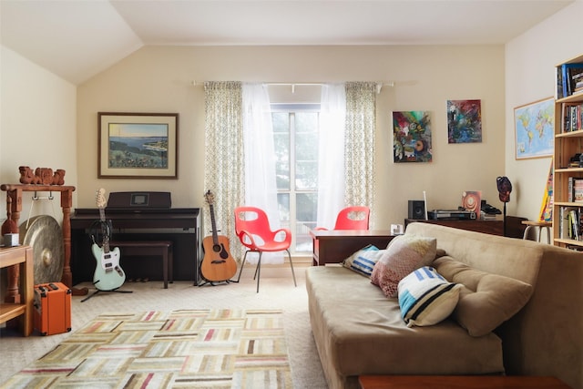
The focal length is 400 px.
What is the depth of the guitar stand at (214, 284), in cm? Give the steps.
Endpoints: (198, 283), (236, 281)
Actual size ≈ 41.2 cm
Size in pixels = sqrt((236 - 198)^2 + (283 - 281)^2) = 38 px
Depth = focal length * actual size / size in pixels = 400 * 41.2 / 38 = 433.7 cm
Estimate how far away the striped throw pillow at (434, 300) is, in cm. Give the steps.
Endpoints: (397, 286), (462, 286)
Actual size ≈ 28.4 cm
Size in pixels = 462 - 397 = 65 px
Depth = focal length * actual size / size in pixels = 400 * 28.4 / 65 = 174.8 cm
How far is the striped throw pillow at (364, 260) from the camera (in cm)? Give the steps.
Endpoints: (373, 245), (359, 273)
Actual size ≈ 23.2 cm
Size in pixels = sqrt((373 - 359)^2 + (273 - 245)^2) = 31 px
Depth = focal length * actual size / size in pixels = 400 * 23.2 / 31 = 299.4 cm
